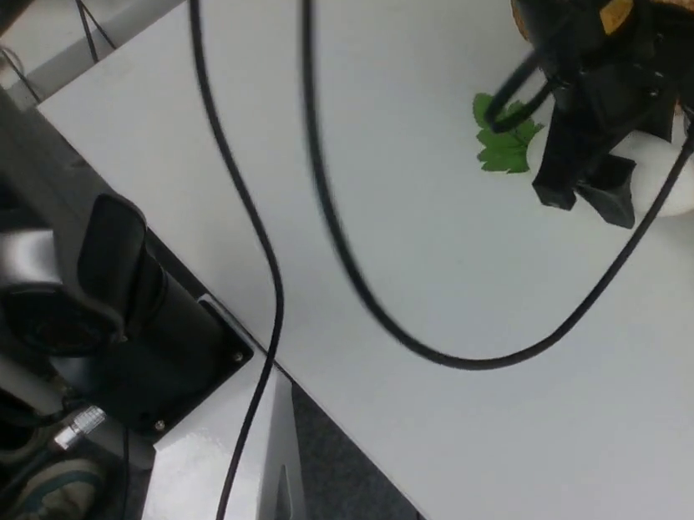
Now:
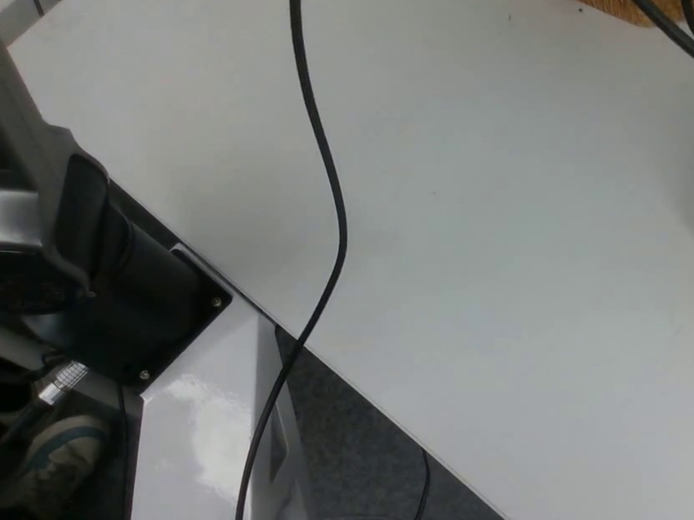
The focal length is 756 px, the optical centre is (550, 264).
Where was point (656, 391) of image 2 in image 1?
[668, 478]
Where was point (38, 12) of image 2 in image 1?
[93, 58]
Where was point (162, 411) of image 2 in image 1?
[172, 463]
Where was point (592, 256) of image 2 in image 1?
[611, 337]
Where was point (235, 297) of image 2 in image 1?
[257, 353]
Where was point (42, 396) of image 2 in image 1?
[57, 439]
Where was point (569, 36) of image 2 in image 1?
hidden
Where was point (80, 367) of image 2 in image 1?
[98, 413]
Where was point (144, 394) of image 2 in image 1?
[157, 445]
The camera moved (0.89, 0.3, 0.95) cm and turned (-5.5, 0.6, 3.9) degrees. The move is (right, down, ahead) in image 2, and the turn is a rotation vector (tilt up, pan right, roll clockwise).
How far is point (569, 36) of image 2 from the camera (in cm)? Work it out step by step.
Match in image 1: hidden, so can't triangulate
Depth by eye ≈ 62.0 cm
